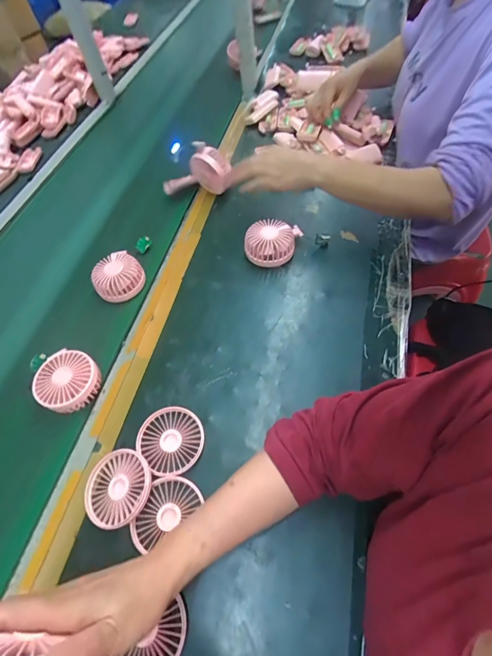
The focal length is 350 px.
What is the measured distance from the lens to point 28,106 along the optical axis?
3.354ft

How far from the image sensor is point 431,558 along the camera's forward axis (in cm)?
23.4

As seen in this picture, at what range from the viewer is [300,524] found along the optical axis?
40.6 centimetres

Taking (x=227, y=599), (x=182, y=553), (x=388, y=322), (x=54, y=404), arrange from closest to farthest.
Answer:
1. (x=182, y=553)
2. (x=227, y=599)
3. (x=54, y=404)
4. (x=388, y=322)

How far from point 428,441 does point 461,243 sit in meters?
0.72

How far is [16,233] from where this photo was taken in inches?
24.12

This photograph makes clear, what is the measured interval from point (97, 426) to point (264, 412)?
9.39 inches

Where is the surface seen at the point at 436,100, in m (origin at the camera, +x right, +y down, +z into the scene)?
(0.269, -0.321, 0.488)

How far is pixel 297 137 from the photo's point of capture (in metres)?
0.78

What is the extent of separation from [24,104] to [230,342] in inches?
41.00

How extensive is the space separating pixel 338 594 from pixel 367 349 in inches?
12.17

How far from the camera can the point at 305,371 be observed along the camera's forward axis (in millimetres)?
520

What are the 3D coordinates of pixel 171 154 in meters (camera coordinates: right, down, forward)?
(-0.154, -0.357, 0.712)

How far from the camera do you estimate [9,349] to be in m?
0.64

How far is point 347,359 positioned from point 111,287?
1.356ft

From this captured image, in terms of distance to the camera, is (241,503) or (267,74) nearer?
(241,503)

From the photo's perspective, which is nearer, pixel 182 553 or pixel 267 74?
pixel 182 553

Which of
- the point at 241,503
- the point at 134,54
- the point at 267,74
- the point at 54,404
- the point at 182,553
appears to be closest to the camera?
the point at 182,553

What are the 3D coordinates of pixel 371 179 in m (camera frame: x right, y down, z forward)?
(0.193, -0.229, 0.533)

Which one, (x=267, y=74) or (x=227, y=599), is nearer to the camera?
(x=227, y=599)

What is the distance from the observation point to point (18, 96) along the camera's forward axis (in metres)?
1.03

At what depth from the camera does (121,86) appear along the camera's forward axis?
1.18 metres

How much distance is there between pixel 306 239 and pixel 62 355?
1.482ft
